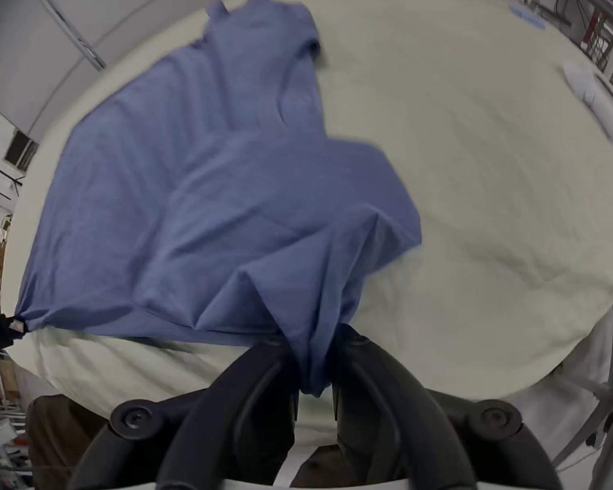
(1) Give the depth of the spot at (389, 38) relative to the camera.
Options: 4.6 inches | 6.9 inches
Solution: 6.9 inches
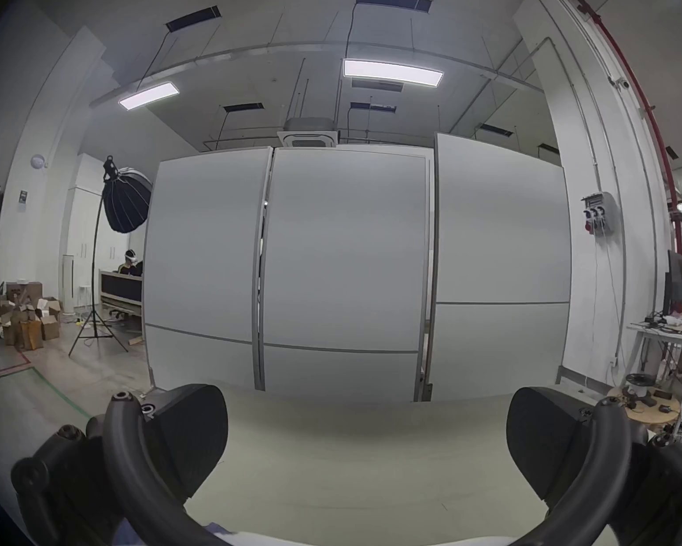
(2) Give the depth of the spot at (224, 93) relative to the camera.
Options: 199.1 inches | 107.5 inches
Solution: 199.1 inches
